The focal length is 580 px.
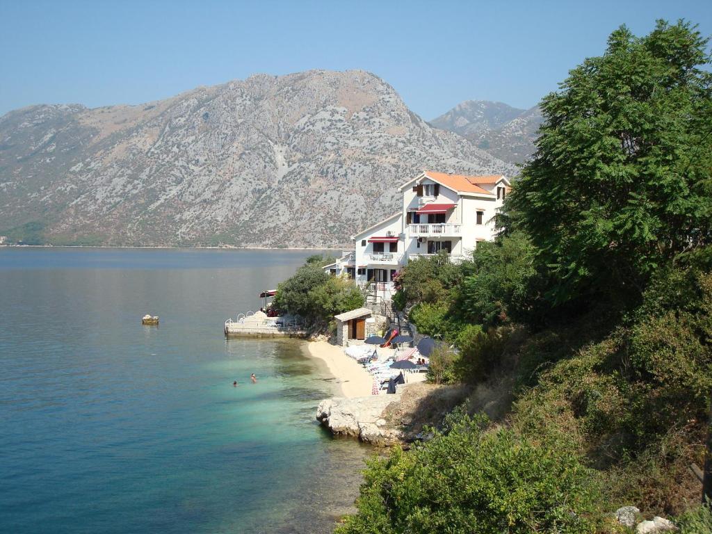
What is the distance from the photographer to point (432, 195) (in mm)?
49906

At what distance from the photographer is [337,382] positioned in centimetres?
3766

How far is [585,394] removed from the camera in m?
16.4

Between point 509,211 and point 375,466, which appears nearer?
point 375,466

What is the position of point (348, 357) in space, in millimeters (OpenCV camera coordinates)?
(-613, 6953, 44156)

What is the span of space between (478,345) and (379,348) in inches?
731

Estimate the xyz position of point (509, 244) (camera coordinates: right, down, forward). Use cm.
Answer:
(938, -138, 3525)

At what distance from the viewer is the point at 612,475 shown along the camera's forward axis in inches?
498

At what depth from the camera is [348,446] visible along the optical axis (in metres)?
26.9

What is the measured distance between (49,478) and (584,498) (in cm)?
2239

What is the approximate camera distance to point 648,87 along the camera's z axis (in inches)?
717

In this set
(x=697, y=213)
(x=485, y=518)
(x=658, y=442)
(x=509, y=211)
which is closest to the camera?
(x=485, y=518)

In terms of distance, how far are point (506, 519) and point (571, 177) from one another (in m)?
12.0

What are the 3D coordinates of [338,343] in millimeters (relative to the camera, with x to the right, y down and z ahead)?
(-1449, 6537, 49031)

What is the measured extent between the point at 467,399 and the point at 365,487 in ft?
31.0

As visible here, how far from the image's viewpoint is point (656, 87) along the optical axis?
18.1 m

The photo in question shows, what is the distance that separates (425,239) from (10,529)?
3704cm

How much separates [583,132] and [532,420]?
28.2ft

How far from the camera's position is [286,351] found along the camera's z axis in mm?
48406

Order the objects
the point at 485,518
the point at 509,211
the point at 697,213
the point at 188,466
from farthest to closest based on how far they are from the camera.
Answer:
the point at 509,211
the point at 188,466
the point at 697,213
the point at 485,518

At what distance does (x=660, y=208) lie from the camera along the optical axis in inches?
650

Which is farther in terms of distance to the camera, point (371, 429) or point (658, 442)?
point (371, 429)

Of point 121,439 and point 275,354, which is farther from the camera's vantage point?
point 275,354
